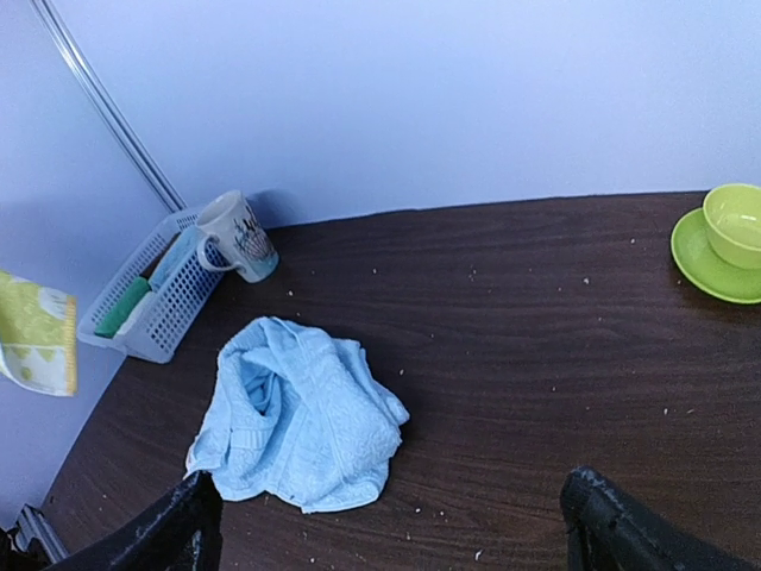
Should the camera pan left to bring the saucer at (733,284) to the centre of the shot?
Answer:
No.
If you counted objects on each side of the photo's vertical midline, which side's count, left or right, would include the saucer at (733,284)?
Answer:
Right.
